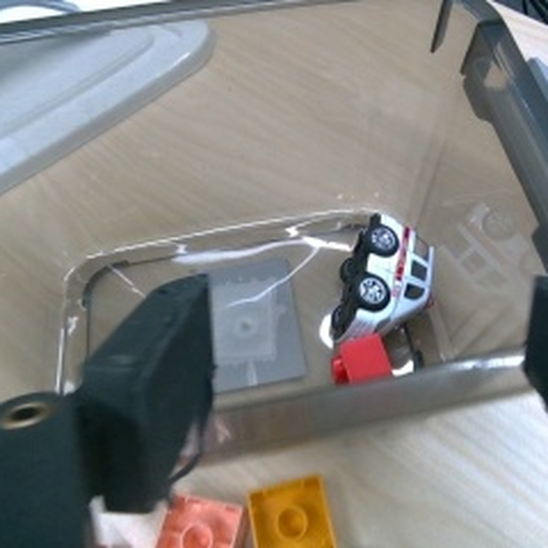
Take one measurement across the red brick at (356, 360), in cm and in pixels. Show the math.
True size ≈ 2.6 cm
Opposite edges: (331, 367), (386, 353)
Size in pixels = sqrt((386 - 331)^2 + (367 - 353)^2) = 57 px
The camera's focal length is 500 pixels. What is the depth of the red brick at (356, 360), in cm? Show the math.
Depth = focal length * true size / size in pixels = 500 * 2.6 / 57 = 22.8 cm
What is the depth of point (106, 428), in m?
0.07
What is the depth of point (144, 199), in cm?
29.2
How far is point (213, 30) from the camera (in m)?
0.19
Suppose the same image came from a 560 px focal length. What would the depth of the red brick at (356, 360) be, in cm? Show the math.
Depth = focal length * true size / size in pixels = 560 * 2.6 / 57 = 25.5 cm
